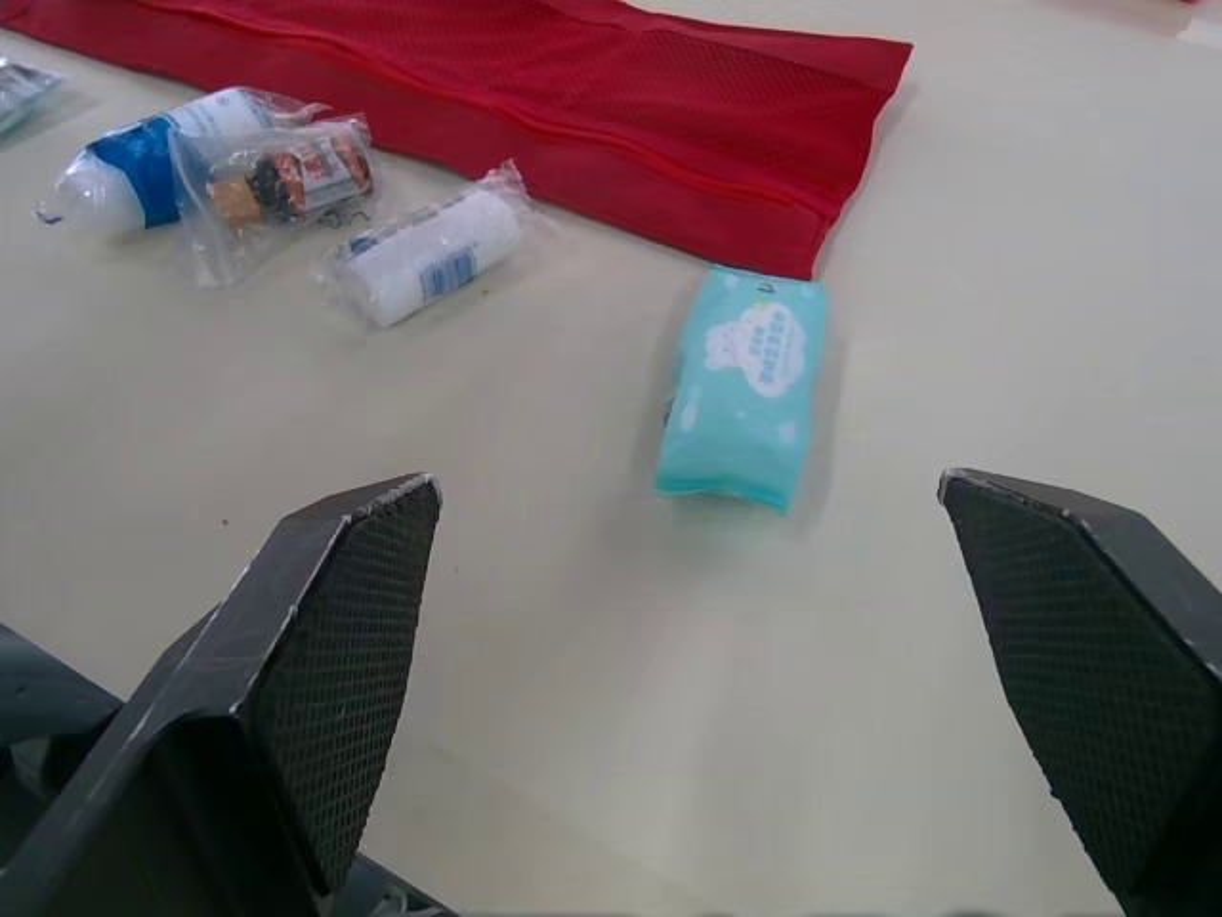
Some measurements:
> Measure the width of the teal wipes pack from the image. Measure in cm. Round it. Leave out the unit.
4
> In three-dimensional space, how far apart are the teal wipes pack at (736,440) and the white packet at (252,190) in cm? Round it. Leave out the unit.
22
